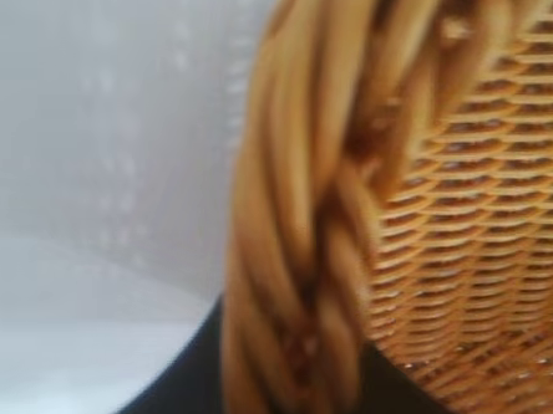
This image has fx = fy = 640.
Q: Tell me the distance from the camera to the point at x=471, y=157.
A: 5.7 inches
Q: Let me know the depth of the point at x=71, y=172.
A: 6.5 inches
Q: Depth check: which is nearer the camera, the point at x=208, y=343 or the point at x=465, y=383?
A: the point at x=208, y=343
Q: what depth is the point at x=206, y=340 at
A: 3.9 inches
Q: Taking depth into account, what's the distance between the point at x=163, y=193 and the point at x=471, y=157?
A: 3.2 inches
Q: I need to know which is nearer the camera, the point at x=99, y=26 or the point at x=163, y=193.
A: the point at x=99, y=26
